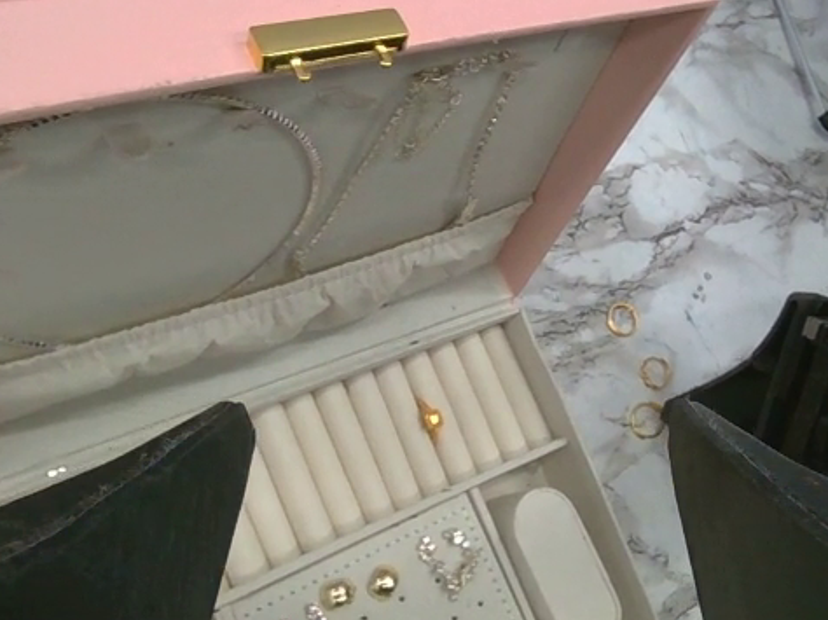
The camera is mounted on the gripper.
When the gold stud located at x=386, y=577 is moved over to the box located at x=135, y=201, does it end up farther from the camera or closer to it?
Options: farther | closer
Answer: closer
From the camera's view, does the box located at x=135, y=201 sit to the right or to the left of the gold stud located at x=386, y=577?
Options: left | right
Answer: left
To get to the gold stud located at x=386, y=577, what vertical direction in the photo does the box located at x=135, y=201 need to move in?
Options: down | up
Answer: down
